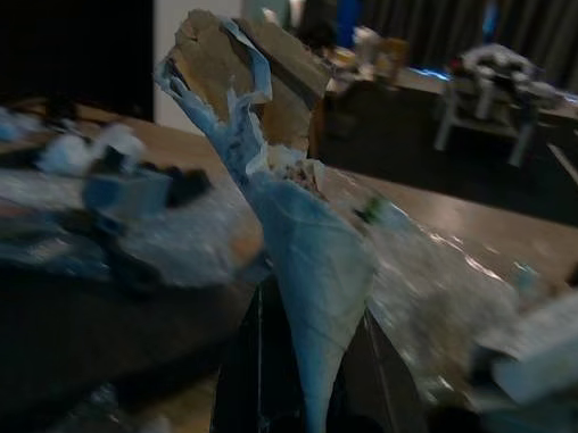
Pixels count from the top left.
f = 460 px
- What is the distance between the camera and the spot at pixel x=269, y=85 in centimetres? Format: JSON
- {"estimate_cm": 12.0}
- Depth of the spot at pixel x=403, y=369 from the viewer in centimetres? Format: JSON
- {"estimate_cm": 7.1}
- In terms of distance to the camera, which is greater: the spot at pixel x=315, y=288 or the spot at pixel x=21, y=248? Format: JSON
- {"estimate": "spot at pixel x=21, y=248"}
- Measured from the camera, is the spot at pixel x=248, y=165 farther than the spot at pixel x=77, y=130? Format: JSON
- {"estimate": false}
- Measure how far the spot at pixel x=315, y=288 and the spot at pixel x=248, y=165 are from each other. Answer in centimetres. Format: JSON
- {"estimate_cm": 2.9}
- the depth at the spot at pixel x=283, y=285 in centimetres? Format: JSON
- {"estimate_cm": 7.4}
- In the actual world, the spot at pixel x=269, y=85 is how far from the spot at pixel x=403, y=369 in centimetres? Format: JSON
- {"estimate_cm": 7.8}
